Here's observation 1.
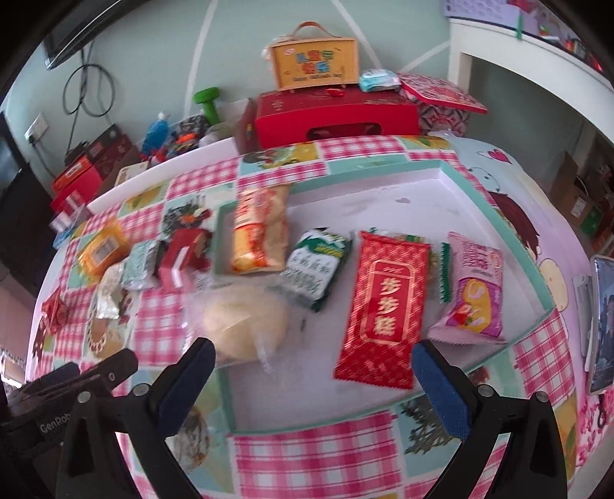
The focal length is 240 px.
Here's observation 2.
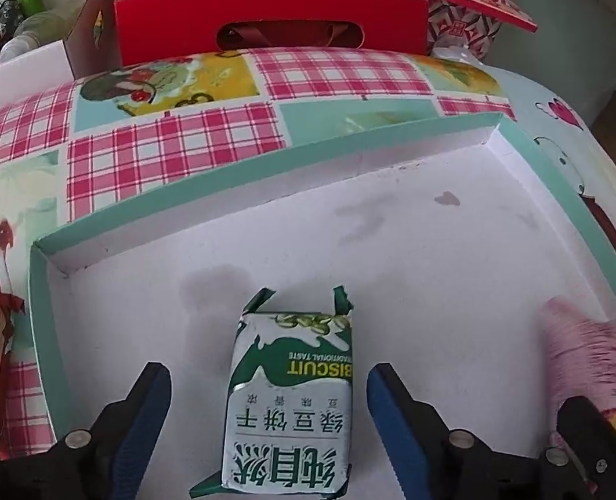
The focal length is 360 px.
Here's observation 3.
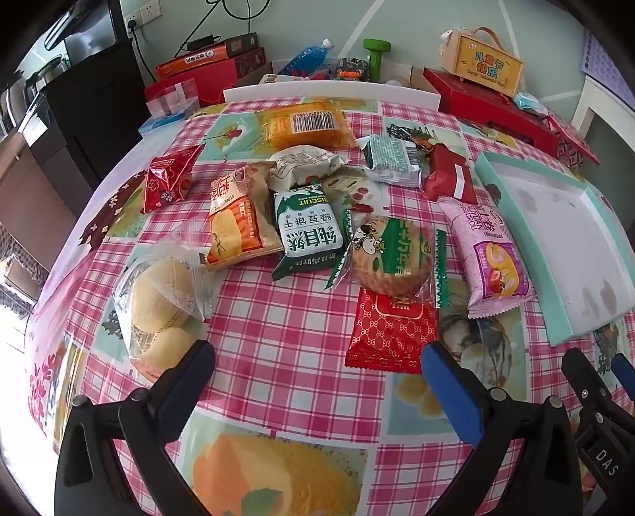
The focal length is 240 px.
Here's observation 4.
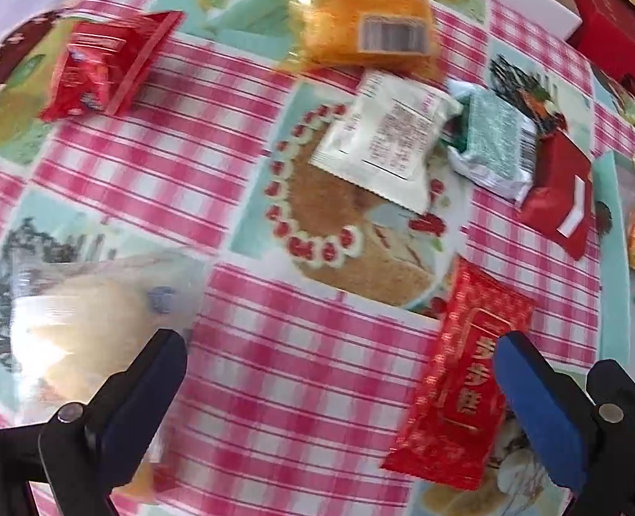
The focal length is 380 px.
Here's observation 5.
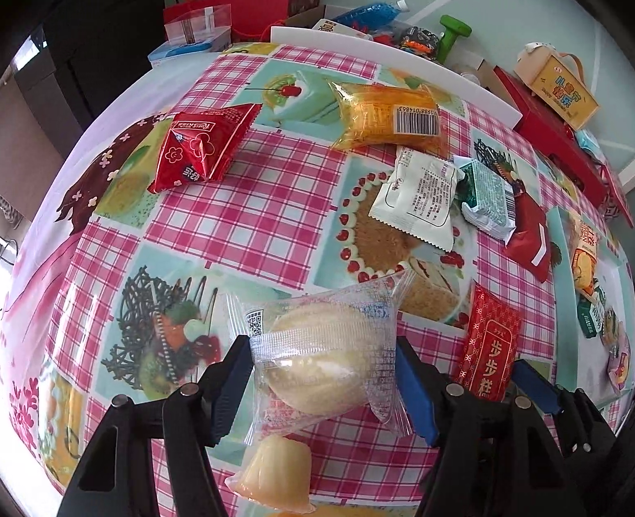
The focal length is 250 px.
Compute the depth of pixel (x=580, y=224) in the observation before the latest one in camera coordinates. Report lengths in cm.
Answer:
around 20.0cm
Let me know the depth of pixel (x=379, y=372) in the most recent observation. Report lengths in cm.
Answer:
around 9.7cm
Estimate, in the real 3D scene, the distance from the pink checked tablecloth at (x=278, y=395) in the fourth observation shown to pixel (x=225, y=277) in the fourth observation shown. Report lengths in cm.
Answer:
around 6.0cm
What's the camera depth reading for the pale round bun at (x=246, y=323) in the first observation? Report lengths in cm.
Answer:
around 13.9cm
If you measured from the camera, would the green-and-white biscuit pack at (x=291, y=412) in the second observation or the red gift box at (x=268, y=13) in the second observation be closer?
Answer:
the green-and-white biscuit pack
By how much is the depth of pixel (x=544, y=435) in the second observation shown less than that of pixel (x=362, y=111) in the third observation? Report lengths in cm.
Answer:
15.9cm
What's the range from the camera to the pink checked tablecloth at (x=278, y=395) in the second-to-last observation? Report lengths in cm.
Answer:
around 16.4cm
